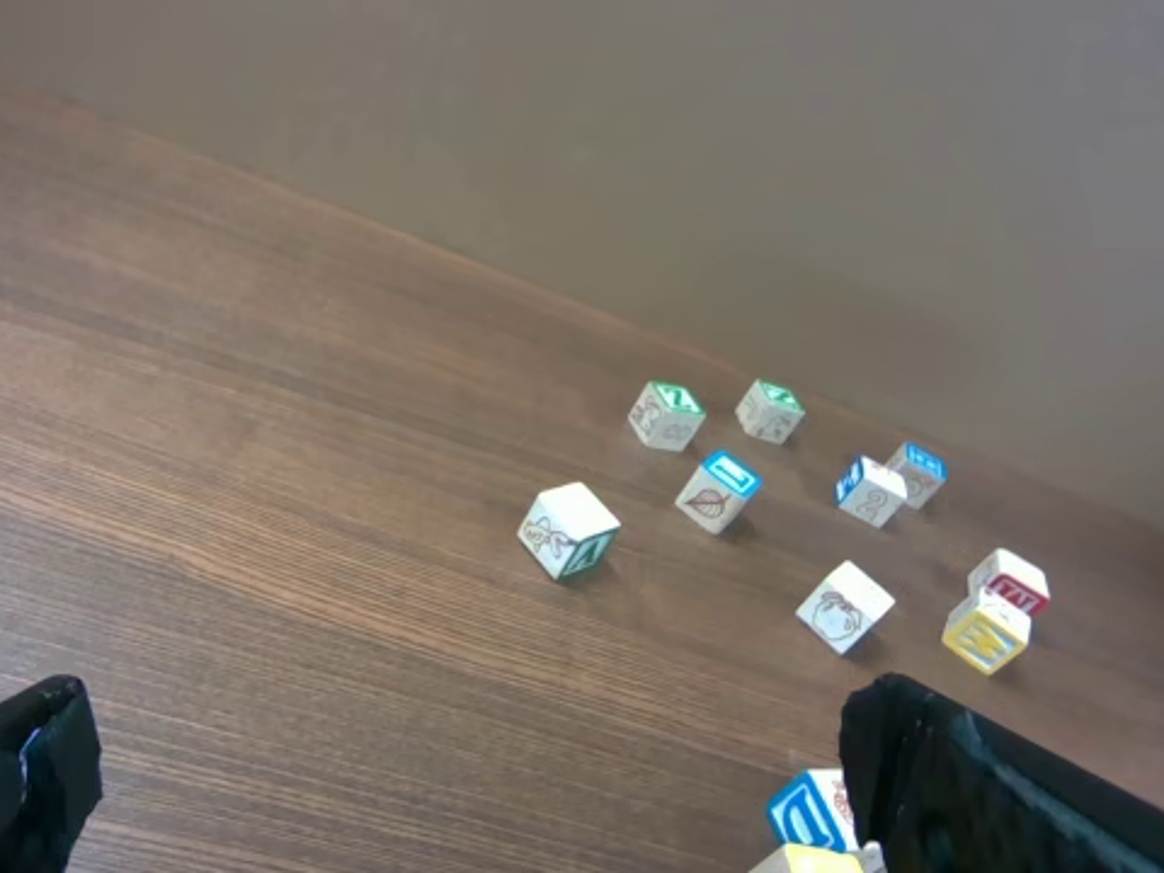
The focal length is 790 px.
[request] In this picture, how far from the camera is the plain white cube at (571,525)?
[reply] Approx. 0.353 m
[request] Looking at the picture, what's the actual width of the plain white cube at (571,525)?
[reply] Approx. 0.038 m
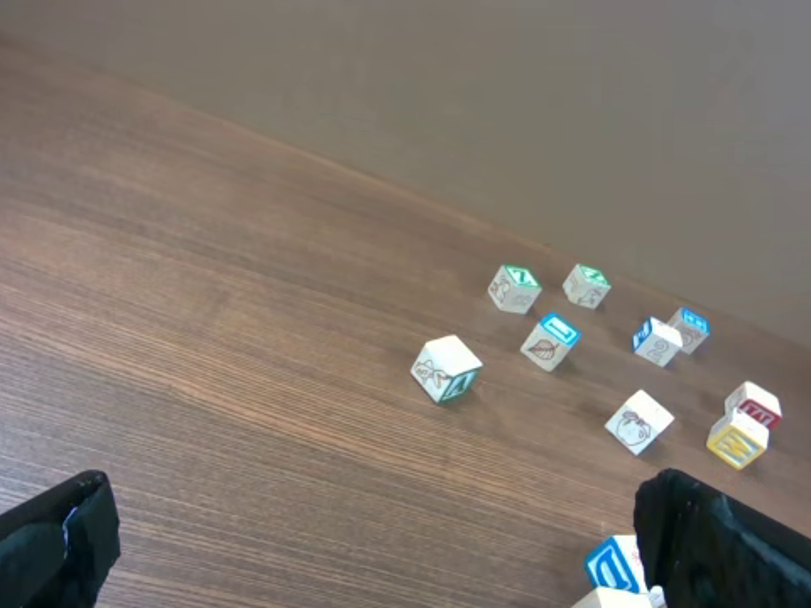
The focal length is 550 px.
[request] In this picture, how far from the camera is the plain white cube at (642,419)?
[reply] Approx. 0.390 m
